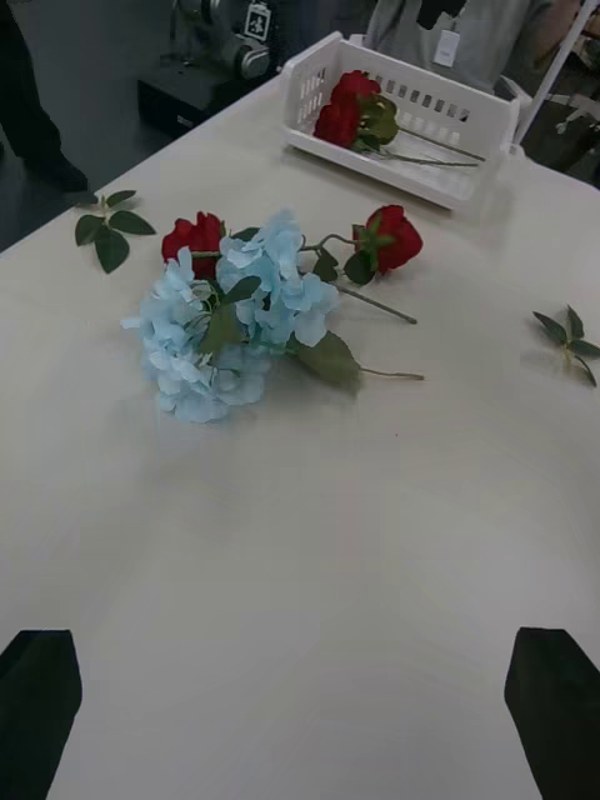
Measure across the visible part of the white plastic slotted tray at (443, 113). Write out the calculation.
Physical size ≈ 36.1 cm
Opposite edges: (283, 78), (500, 162)
Size in the image = √((500 - 283)² + (162 - 78)²) = 233 px
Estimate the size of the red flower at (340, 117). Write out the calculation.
Physical size ≈ 7.7 cm
Opposite edges: (332, 143), (348, 97)
Size in the image = √((348 - 332)² + (143 - 97)²) = 49 px
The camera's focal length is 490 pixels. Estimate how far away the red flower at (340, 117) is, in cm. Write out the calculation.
Distance = focal length × physical size / size in the image = 490 × 7.7 / 49 = 77.0 cm
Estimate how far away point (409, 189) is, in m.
0.780
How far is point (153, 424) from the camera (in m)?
0.452
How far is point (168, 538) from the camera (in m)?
0.391
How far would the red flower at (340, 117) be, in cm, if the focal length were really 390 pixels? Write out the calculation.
Distance = focal length × physical size / size in the image = 390 × 7.7 / 49 = 61.3 cm
